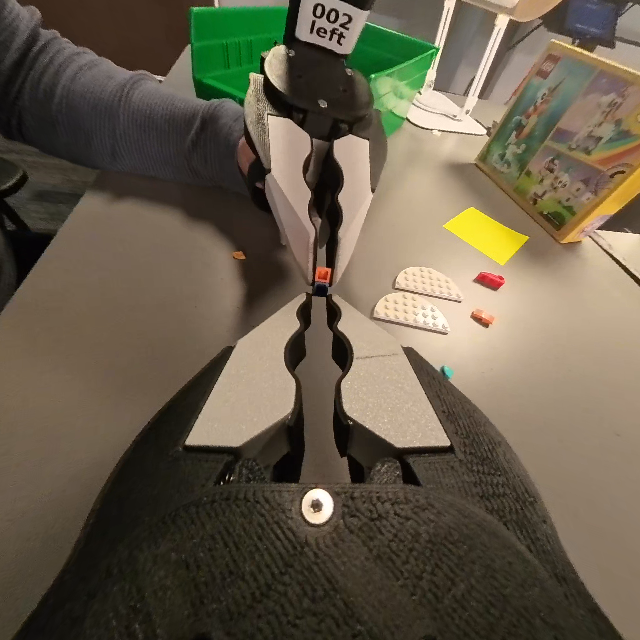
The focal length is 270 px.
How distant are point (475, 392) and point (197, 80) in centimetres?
42.4

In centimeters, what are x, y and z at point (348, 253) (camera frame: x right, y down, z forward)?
(1.6, -3.8, 15.4)

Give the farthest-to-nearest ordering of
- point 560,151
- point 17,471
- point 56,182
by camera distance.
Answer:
point 56,182 > point 560,151 > point 17,471

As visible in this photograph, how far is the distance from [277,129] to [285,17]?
38.4 cm

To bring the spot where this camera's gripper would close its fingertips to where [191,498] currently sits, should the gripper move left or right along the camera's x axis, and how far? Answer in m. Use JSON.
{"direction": "left", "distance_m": 0.024}

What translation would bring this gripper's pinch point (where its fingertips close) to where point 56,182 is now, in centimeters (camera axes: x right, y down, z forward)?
(-124.9, -63.9, 112.1)

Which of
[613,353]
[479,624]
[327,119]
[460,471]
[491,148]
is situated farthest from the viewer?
[491,148]

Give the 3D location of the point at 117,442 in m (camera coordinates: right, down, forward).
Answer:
(-0.105, 0.064, 0.139)

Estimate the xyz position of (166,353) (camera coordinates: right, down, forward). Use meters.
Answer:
(-0.097, 0.021, 0.170)

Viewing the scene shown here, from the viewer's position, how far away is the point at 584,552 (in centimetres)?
14.6

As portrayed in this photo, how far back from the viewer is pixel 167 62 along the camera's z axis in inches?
75.73

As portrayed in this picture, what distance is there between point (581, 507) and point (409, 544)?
0.636ft

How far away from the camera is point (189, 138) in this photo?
245 millimetres

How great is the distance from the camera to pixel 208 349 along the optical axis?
17.6 cm

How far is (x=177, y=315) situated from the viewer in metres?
0.187

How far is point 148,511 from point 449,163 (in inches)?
20.41

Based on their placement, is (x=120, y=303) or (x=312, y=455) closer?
(x=312, y=455)

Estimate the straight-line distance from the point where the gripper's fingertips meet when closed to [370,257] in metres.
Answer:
0.124

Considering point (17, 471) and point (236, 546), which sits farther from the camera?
point (17, 471)

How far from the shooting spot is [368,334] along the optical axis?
0.102 meters

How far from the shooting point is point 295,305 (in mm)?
120

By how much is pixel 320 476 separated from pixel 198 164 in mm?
284

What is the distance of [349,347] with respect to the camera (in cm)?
9.6

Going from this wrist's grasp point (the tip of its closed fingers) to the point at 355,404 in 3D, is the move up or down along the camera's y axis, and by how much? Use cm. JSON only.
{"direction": "down", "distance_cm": 3.7}

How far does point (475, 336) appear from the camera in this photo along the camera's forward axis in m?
0.222

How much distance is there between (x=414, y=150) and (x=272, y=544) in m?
0.510
